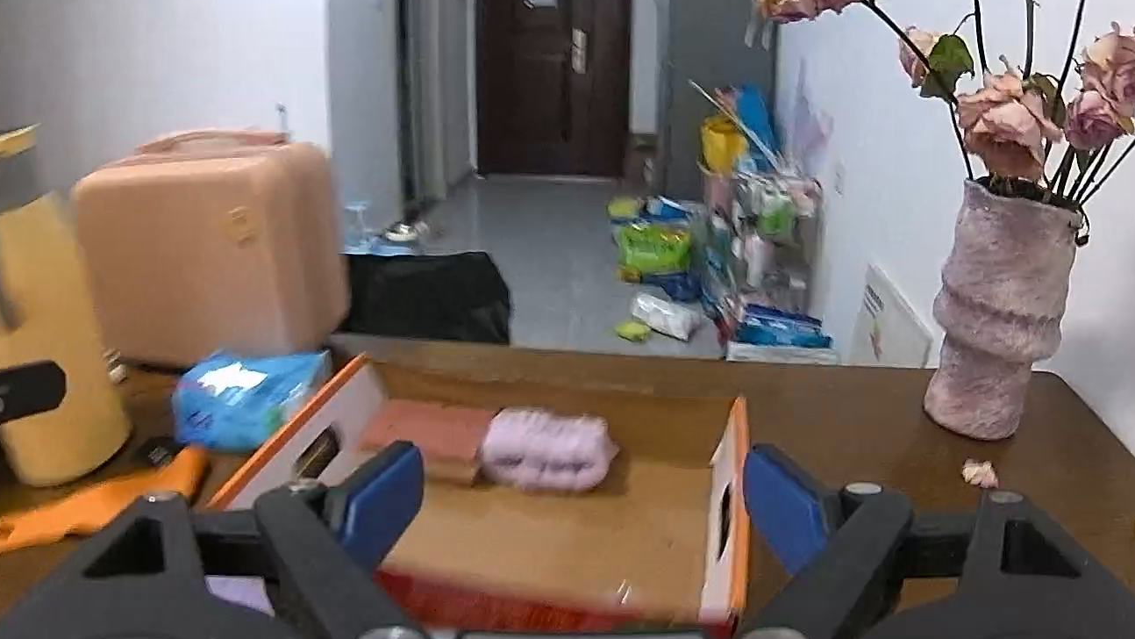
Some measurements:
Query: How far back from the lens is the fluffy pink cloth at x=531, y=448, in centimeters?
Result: 48.9 cm.
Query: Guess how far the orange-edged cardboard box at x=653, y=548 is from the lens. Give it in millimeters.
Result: 434 mm.
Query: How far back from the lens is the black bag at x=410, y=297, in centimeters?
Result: 127.9 cm.
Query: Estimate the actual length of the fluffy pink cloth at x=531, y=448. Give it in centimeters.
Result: 10.3 cm.
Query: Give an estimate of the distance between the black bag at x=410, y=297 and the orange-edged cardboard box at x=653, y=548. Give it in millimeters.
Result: 953 mm.
